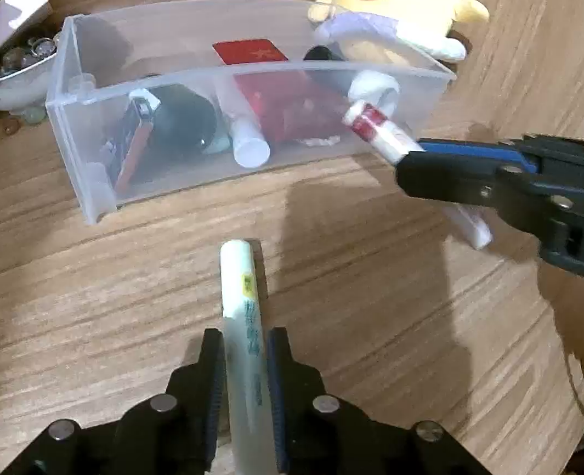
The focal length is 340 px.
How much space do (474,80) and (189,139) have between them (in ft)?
1.216

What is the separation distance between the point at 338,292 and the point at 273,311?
3.5cm

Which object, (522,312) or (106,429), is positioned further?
(522,312)

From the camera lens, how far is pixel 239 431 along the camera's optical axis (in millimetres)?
108

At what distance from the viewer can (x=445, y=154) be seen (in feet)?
0.398

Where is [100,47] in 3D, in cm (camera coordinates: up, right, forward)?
(15.8, -14.9, 21.0)

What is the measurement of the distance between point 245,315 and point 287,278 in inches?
1.44

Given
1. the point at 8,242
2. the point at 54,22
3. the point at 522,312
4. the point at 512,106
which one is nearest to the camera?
the point at 8,242

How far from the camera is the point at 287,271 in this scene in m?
0.167

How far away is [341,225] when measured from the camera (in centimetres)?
19.4

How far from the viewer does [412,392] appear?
0.138 metres

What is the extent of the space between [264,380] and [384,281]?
8.8 cm

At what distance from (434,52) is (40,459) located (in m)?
0.374

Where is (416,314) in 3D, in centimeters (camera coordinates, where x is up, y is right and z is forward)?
(-3.9, 6.6, 16.6)

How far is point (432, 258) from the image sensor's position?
19.3cm

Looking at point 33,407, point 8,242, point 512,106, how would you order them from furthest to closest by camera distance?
point 512,106 → point 8,242 → point 33,407

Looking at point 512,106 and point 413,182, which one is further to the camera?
point 512,106

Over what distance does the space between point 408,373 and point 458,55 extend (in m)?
0.310

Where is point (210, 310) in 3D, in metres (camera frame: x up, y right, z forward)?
(-0.033, -0.036, 0.146)

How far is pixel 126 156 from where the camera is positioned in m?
0.143

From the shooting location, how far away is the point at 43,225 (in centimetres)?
15.3

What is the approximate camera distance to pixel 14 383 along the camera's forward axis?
100 millimetres

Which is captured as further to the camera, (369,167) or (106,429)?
(369,167)
